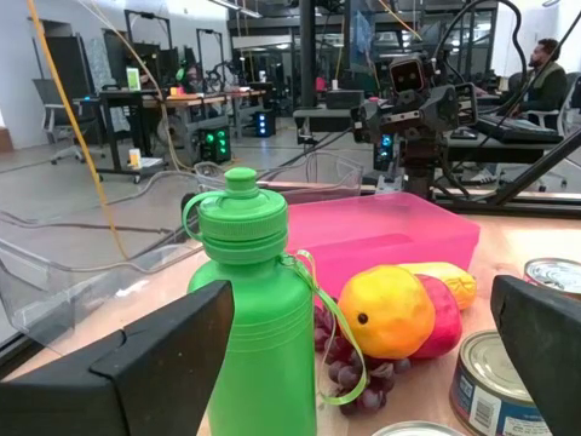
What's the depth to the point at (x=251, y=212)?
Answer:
The depth is 19.5 cm.
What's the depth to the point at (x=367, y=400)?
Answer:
The depth is 28.3 cm.
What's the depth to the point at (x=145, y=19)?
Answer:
The depth is 493.4 cm.
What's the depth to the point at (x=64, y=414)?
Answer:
The depth is 5.1 cm.
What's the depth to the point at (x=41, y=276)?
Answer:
The depth is 32.5 cm.
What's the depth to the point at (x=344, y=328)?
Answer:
The depth is 26.7 cm.
